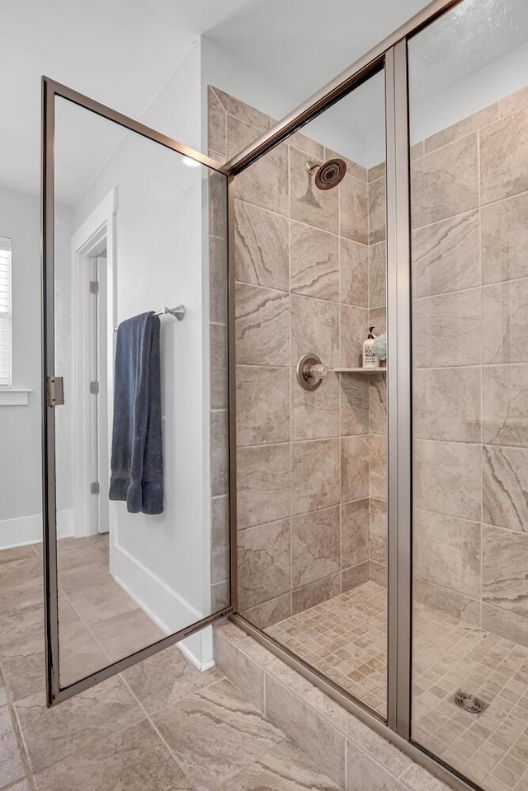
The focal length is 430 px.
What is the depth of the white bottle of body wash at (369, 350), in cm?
184.4
